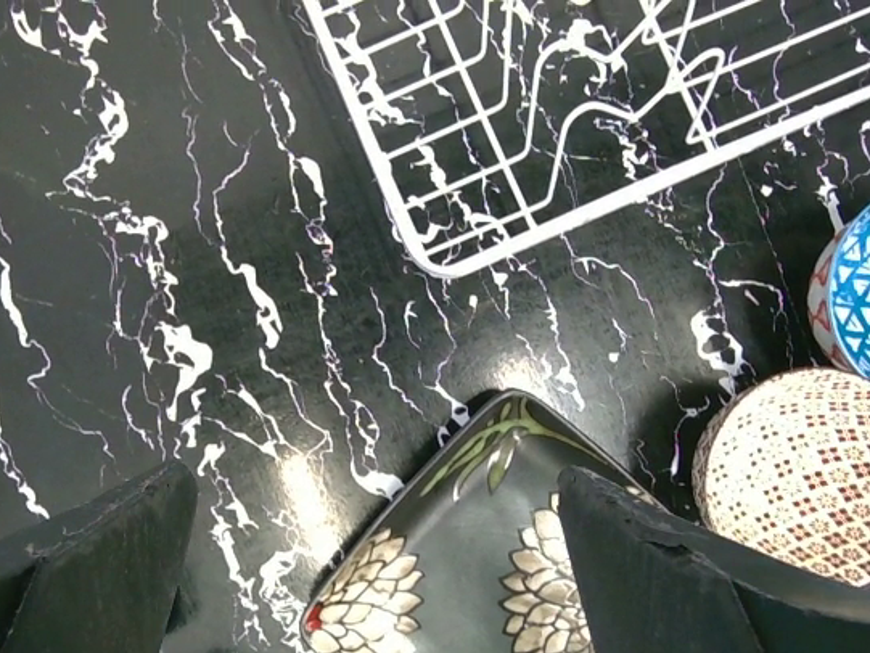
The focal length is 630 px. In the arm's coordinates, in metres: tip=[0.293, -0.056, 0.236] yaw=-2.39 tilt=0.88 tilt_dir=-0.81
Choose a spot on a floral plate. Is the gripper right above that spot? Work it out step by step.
Floral plate: at (481, 645)
Going straight down, the gripper lands at: (383, 430)
Error right in the picture: about 0.060 m
Error up in the picture: about -0.126 m
Picture right, in the arm's axes = (cos(yaw), sin(yaw)) = (cos(-2.39), sin(-2.39)) = (-0.731, -0.683)
Picture up, in the arm's axes = (-sin(yaw), cos(yaw)) = (0.683, -0.731)
Move = error right * picture right + error up * picture up = 0.060 * (-0.731, -0.683) + (-0.126) * (0.683, -0.731) = (-0.130, 0.051) m
New position = tip + move = (0.293, -0.056) + (-0.130, 0.051) = (0.163, -0.005) m
Distance to move = sqrt((-0.130)^2 + 0.051^2) = 0.140 m
Lined up (within 0.02 m)? 0.140 >= 0.02, so no
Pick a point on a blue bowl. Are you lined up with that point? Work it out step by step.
Blue bowl: at (867, 290)
Going straight down, the gripper lands at: (383, 430)
Error right in the picture: about 0.240 m
Error up in the picture: about 0.077 m
Picture right, in the arm's axes = (cos(yaw), sin(yaw)) = (cos(-2.39), sin(-2.39)) = (-0.731, -0.683)
Picture up, in the arm's axes = (-sin(yaw), cos(yaw)) = (0.683, -0.731)
Move = error right * picture right + error up * picture up = 0.240 * (-0.731, -0.683) + 0.077 * (0.683, -0.731) = (-0.123, -0.220) m
New position = tip + move = (0.293, -0.056) + (-0.123, -0.220) = (0.170, -0.276) m
Distance to move = sqrt((-0.123)^2 + (-0.220)^2) = 0.252 m
Lined up (within 0.02 m)? 0.252 >= 0.02, so no
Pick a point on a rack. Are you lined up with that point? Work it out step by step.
Rack: at (545, 131)
Going straight down, the gripper lands at: (383, 430)
Error right in the picture: about 0.094 m
Error up in the picture: about 0.181 m
Picture right, in the arm's axes = (cos(yaw), sin(yaw)) = (cos(-2.39), sin(-2.39)) = (-0.731, -0.683)
Picture up, in the arm's axes = (-sin(yaw), cos(yaw)) = (0.683, -0.731)
Move = error right * picture right + error up * picture up = 0.094 * (-0.731, -0.683) + 0.181 * (0.683, -0.731) = (0.055, -0.197) m
New position = tip + move = (0.293, -0.056) + (0.055, -0.197) = (0.348, -0.253) m
Distance to move = sqrt(0.055^2 + (-0.197)^2) = 0.205 m
Lined up (within 0.02 m)? 0.205 >= 0.02, so no
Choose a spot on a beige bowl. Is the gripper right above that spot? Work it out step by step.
Beige bowl: at (811, 467)
Going straight down, the gripper lands at: (383, 430)
Error right in the picture: about 0.211 m
Error up in the picture: about -0.011 m
Picture right, in the arm's axes = (cos(yaw), sin(yaw)) = (cos(-2.39), sin(-2.39)) = (-0.731, -0.683)
Picture up, in the arm's axes = (-sin(yaw), cos(yaw)) = (0.683, -0.731)
Move = error right * picture right + error up * picture up = 0.211 * (-0.731, -0.683) + (-0.011) * (0.683, -0.731) = (-0.162, -0.136) m
New position = tip + move = (0.293, -0.056) + (-0.162, -0.136) = (0.131, -0.192) m
Distance to move = sqrt((-0.162)^2 + (-0.136)^2) = 0.212 m
Lined up (within 0.02 m)? 0.212 >= 0.02, so no
